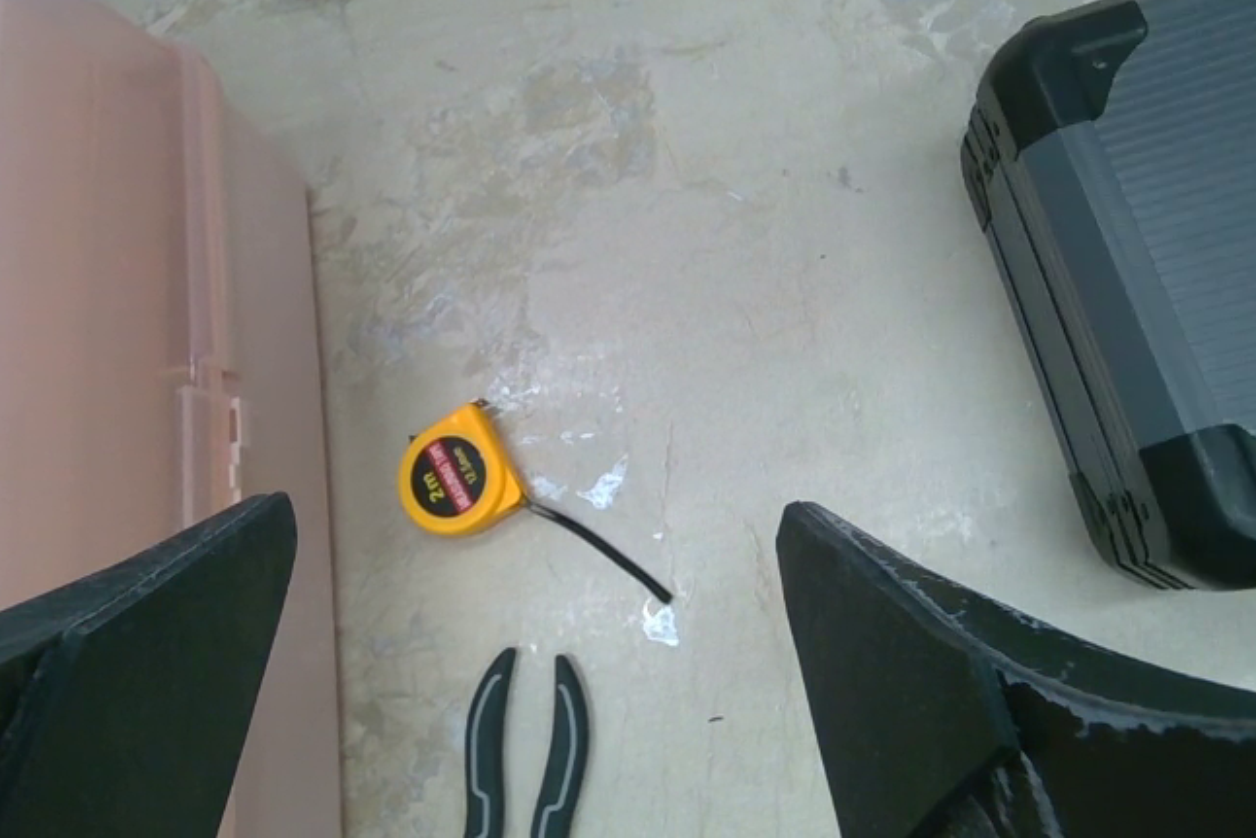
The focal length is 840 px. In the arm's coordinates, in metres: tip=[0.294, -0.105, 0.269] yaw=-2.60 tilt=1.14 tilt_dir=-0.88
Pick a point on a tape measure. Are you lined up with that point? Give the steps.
Tape measure: at (459, 483)
Where the gripper would land if lowered vertically: (719, 575)
Offset right in the image: about -0.121 m
Offset up in the image: about 0.044 m
Image right, in the arm's axes = (cos(yaw), sin(yaw)) = (cos(-2.60), sin(-2.60)) = (-0.857, -0.516)
Image up, in the arm's axes = (-sin(yaw), cos(yaw)) = (0.516, -0.857)
Move = offset right * image right + offset up * image up = -0.121 * (-0.857, -0.516) + 0.044 * (0.516, -0.857) = (0.126, 0.025) m
Goal = tip + move = (0.294, -0.105) + (0.126, 0.025) = (0.420, -0.080) m
Distance to move = sqrt(0.126^2 + 0.025^2) = 0.128 m
Lined up (within 0.02 m)? 0.128 >= 0.02, so no
